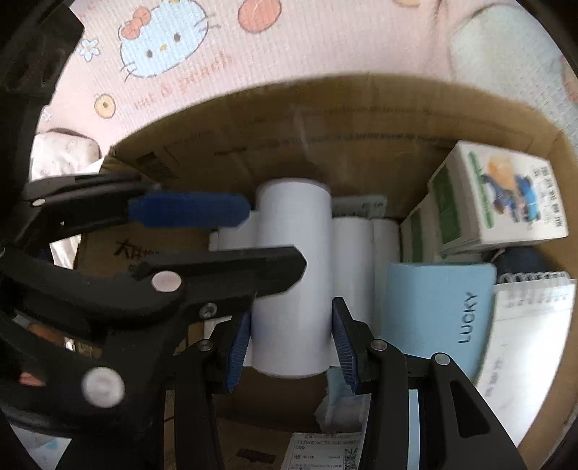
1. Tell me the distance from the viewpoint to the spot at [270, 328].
approx. 3.9 in
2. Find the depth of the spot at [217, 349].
approx. 2.8 in
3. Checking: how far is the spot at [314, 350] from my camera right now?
approx. 3.9 in
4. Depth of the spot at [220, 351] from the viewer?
approx. 2.8 in
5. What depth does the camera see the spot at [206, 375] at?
approx. 2.4 in
